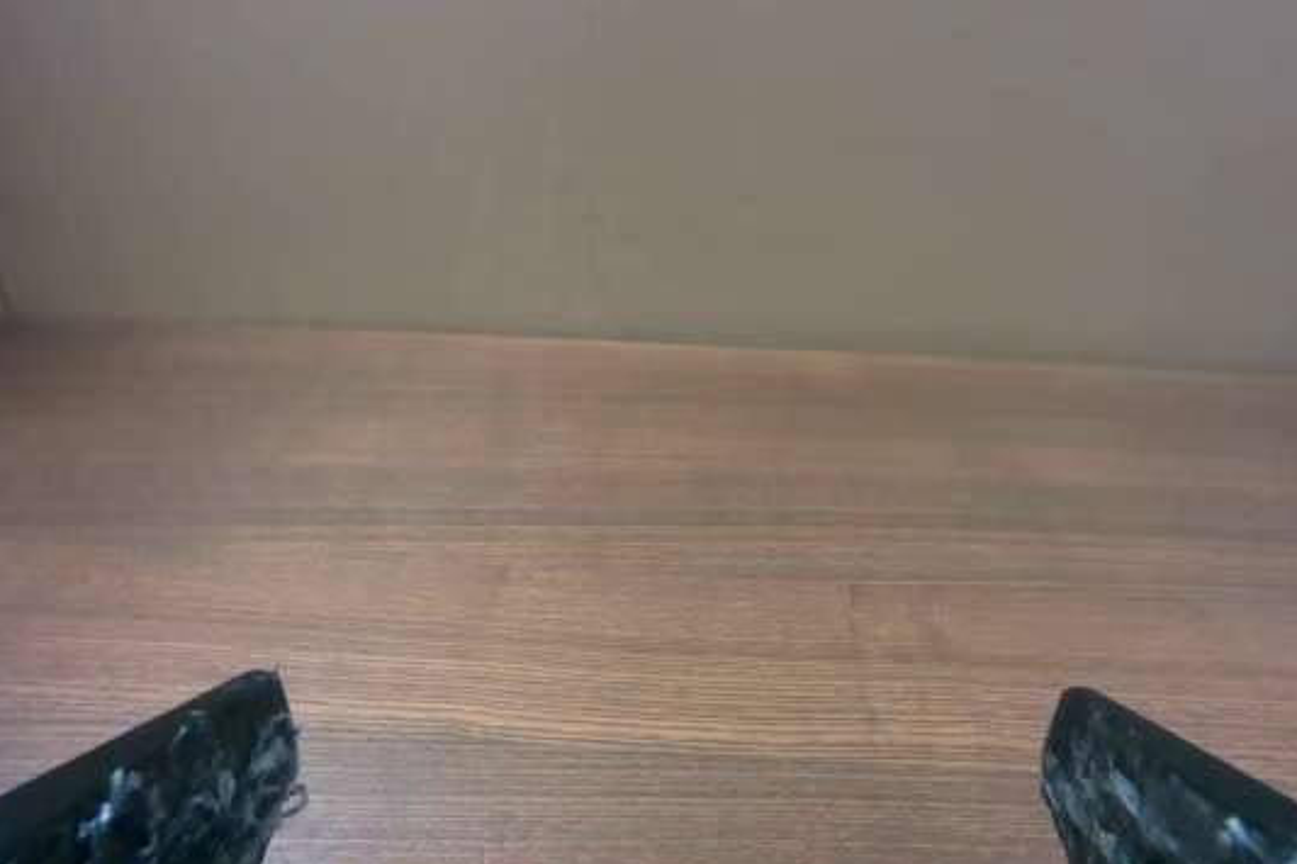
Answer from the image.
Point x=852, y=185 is 12.5 centimetres above the tabletop.
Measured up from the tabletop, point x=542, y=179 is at 11.9 centimetres.
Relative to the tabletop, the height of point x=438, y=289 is 3.2 centimetres.
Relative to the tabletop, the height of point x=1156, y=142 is 16.6 centimetres.
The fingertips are 17.1 centimetres off the tabletop.
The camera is 24.8 centimetres above the tabletop.
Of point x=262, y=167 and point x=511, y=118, point x=511, y=118 is higher.
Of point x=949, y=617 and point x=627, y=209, point x=949, y=617 is lower.
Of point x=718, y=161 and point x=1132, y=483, point x=718, y=161 is higher.
